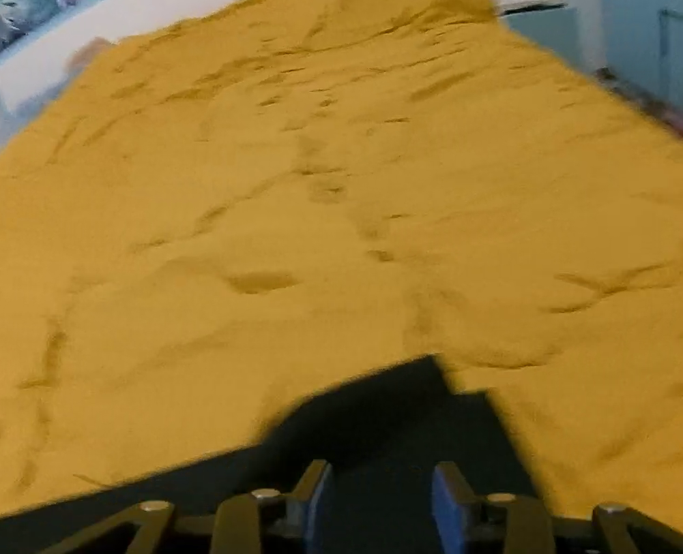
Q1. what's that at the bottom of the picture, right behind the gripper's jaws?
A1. a piece of dark fabric

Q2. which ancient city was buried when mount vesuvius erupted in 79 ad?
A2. pompeii was buried by the eruption, along with nearby towns like herculaneum.

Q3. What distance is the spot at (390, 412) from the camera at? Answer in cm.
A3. 24.9

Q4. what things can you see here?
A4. there's a wrinkled yellow cover, a piece of dark fabric, the gripper's jaws, and some blurry bits of the room in the background.

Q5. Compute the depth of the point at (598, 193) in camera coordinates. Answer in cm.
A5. 36.9

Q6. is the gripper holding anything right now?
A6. no, its jaws are open with nothing gripped between them, just above some dark cloth.

